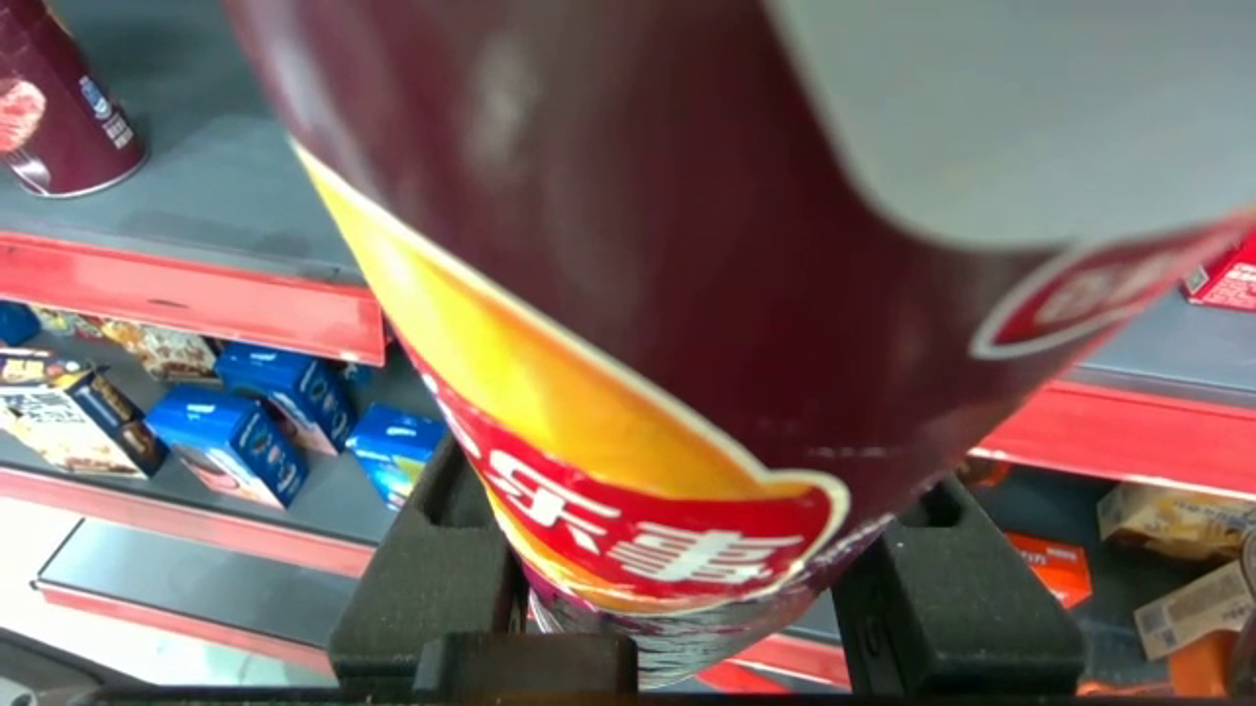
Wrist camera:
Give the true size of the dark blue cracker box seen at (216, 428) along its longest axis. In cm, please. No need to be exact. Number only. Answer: 16
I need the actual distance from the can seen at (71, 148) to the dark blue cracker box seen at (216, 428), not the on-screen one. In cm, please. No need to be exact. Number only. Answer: 32
